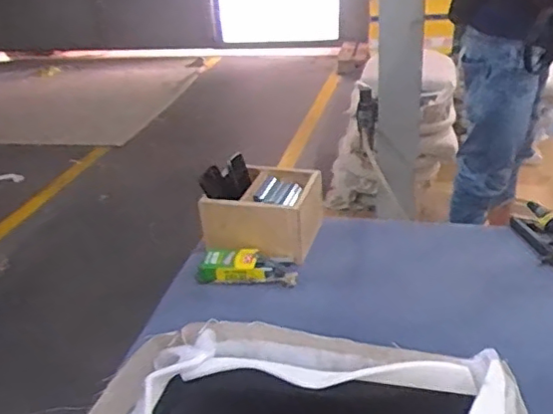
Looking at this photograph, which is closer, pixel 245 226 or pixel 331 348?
pixel 331 348

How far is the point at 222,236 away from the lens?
48.95 inches

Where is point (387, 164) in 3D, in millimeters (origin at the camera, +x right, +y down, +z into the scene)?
(367, -141, 1961)

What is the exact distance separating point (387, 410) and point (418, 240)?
20.62 inches

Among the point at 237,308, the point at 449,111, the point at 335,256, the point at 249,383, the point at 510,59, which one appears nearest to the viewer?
the point at 249,383

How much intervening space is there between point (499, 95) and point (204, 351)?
101.3 centimetres

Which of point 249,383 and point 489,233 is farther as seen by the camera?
point 489,233

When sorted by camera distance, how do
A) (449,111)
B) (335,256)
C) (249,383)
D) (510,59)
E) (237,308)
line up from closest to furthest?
(249,383) < (237,308) < (335,256) < (510,59) < (449,111)

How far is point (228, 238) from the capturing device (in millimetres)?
1249

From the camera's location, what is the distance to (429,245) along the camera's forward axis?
1.227m

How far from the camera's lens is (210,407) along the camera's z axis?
32.71 inches

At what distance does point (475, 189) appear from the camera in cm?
162.1

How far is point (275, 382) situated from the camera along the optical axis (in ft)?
2.809

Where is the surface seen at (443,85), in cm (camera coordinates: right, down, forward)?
(77.2, -56.3, 272.2)

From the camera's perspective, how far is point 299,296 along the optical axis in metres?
1.134

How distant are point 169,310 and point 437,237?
578 millimetres

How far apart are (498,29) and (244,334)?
103.6 cm

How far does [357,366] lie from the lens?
2.827 ft

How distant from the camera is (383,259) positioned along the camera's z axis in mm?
1210

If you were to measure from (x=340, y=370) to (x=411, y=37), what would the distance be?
3.642ft

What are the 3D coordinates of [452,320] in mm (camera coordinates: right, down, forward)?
(301, 195, 1007)

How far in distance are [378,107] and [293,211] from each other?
736mm

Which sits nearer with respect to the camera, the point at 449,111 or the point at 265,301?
the point at 265,301
